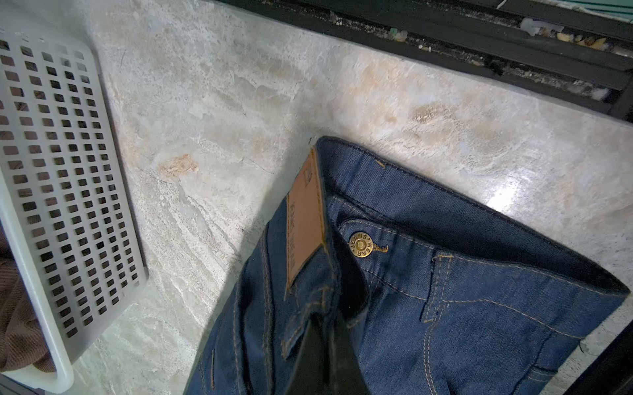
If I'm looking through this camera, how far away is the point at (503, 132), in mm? 158
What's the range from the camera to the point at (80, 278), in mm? 216
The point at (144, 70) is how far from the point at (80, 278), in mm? 203
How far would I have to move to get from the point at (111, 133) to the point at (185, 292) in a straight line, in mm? 193
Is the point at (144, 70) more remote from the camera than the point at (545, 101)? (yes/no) Yes.
